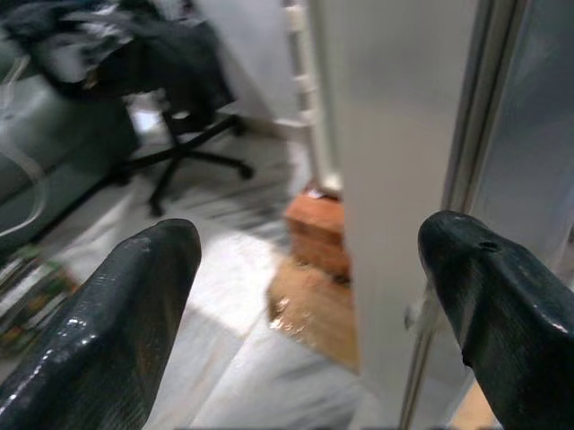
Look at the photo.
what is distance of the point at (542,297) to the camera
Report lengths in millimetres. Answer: 61 mm.
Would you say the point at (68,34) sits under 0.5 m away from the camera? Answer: No.
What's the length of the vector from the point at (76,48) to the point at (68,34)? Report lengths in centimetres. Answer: 3.4 cm.
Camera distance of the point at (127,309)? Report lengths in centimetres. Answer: 6.1 cm.
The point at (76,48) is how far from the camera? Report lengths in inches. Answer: 35.6 in.
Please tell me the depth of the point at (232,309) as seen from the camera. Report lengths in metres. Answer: 0.983 m.
